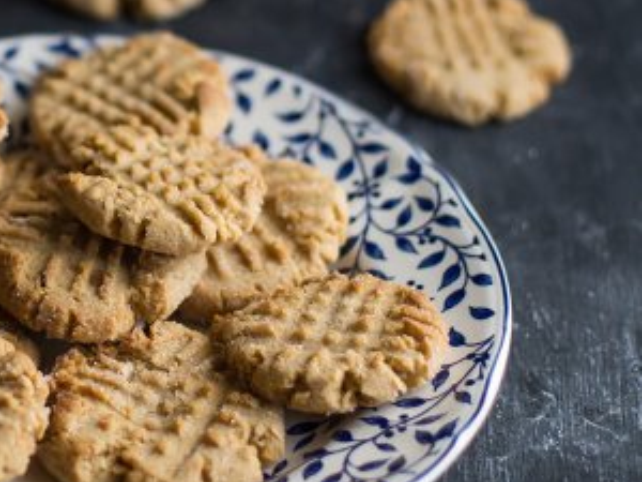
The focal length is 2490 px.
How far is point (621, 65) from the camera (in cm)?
81.4
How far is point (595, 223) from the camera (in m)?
0.747
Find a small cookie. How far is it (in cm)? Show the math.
Pixel: (157, 425)
Edges: (50, 412), (283, 440)
Apparent span = sqrt((283 - 50)^2 + (440 - 412)^2) = 235 px
True span: about 6.0 cm
Depth = focal length * true span / apparent span = 2490 * 6.0 / 235 = 63.6 cm
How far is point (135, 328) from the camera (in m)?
0.663
